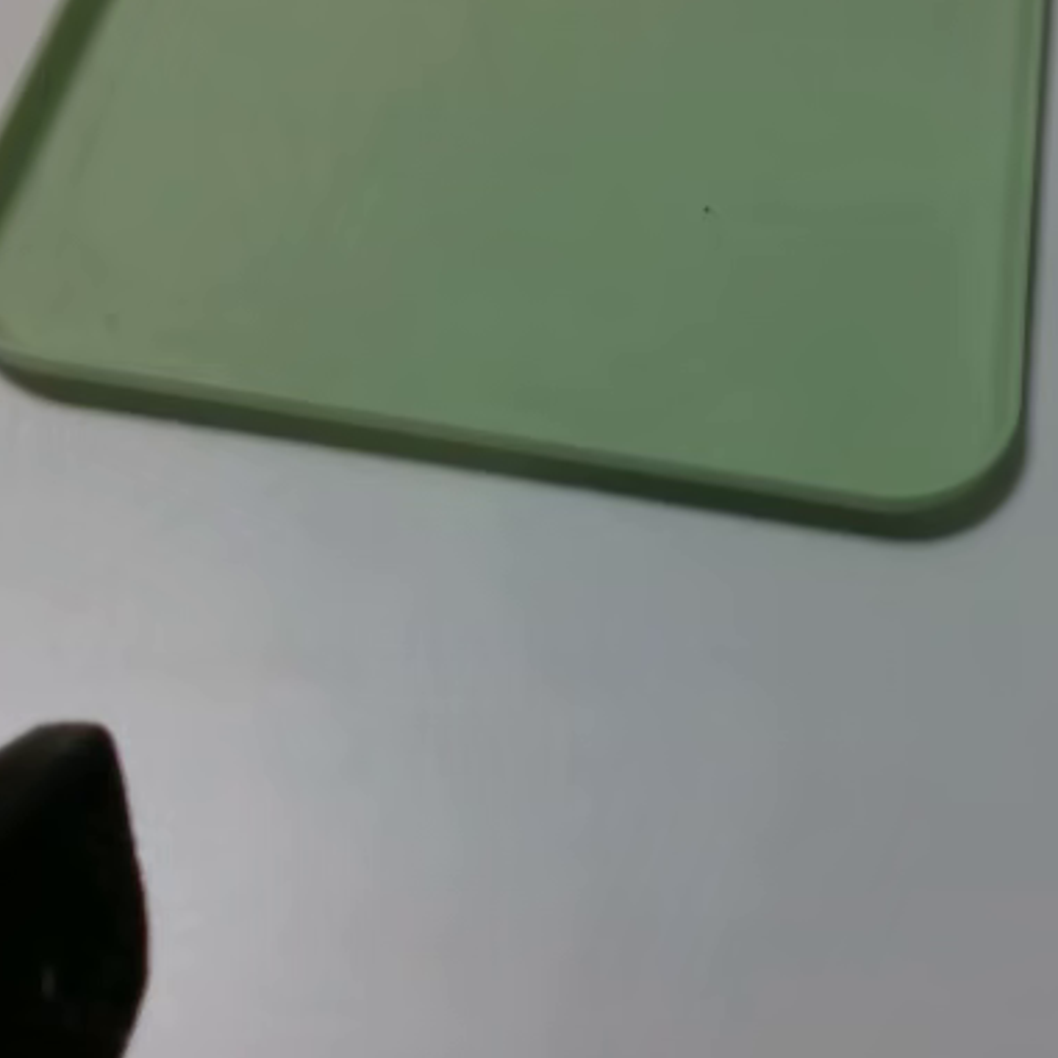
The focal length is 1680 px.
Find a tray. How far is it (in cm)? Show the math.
Location: (534, 101)
Edge pixels: (26, 77), (1041, 139)
Span in pixels = sqrt((1041 - 26)**2 + (139 - 77)**2) = 1017 px
Real span ~ 27.2 cm
Depth = focal length * real span / span in pixels = 1680 * 27.2 / 1017 = 44.9 cm
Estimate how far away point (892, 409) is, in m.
0.419
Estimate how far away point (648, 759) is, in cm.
36.7
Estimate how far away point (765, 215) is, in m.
0.449
